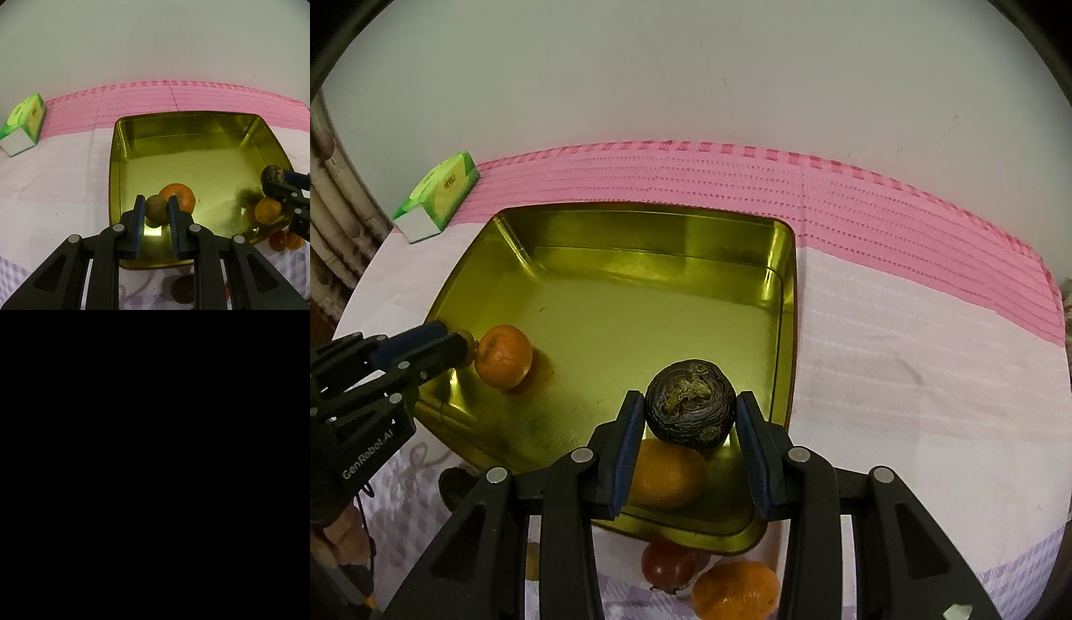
- I want to know how far the dark wrinkled fruit at (689,414) is from the camera. Measure in centimetres.
= 10.7
- Range to the spot at (450,338) in centimetres?
= 12.3
- What's the distance to the spot at (509,481) from the camera position in centimetres?
= 6.2
- Distance to the spot at (804,165) exceeds distance to the spot at (532,338) by how much in centimetres?
= 7.9
- Which is closer: the spot at (553,440), the spot at (628,249)?
= spot at (553,440)
- Work out how far the spot at (575,562) is from the camera's viewpoint. Measure in centimetres.
= 4.1
- Distance, the spot at (532,338) to the dark wrinkled fruit at (689,414) in centimetres?
= 14.2
